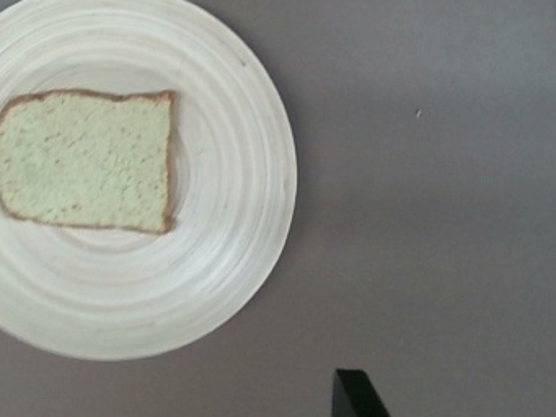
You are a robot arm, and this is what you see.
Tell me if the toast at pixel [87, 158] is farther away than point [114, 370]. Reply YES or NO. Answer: NO.
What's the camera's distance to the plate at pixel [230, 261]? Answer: 0.534 metres.
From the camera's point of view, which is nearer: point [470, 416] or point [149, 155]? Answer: Point [149, 155].
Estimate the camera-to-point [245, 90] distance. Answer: 0.497 metres.
